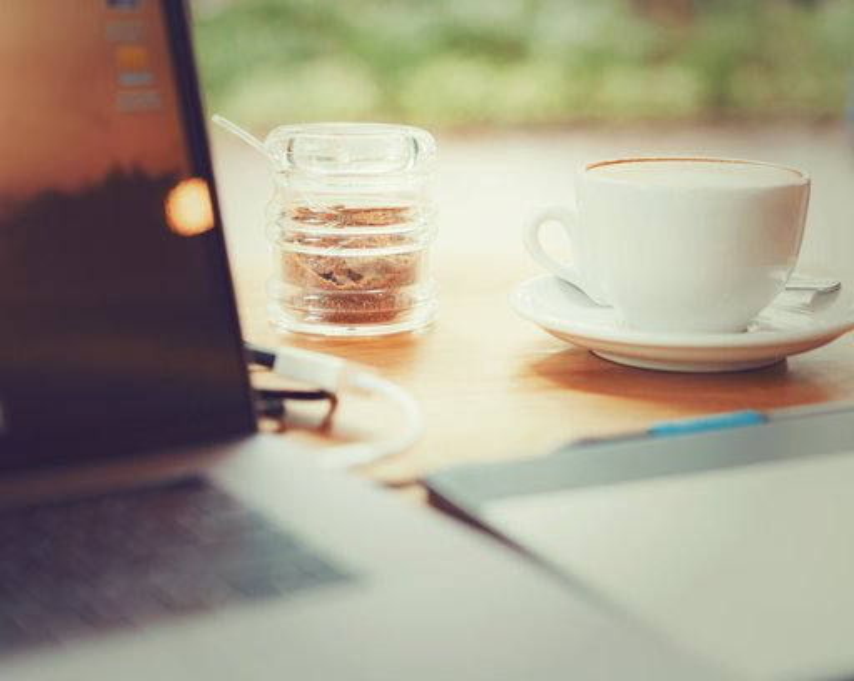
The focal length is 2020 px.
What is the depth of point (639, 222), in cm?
83.8
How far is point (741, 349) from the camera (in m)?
0.83
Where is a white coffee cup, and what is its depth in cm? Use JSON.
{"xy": [681, 237], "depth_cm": 83.4}
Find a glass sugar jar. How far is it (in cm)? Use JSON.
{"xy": [351, 229], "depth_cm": 91.9}
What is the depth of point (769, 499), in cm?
68.7
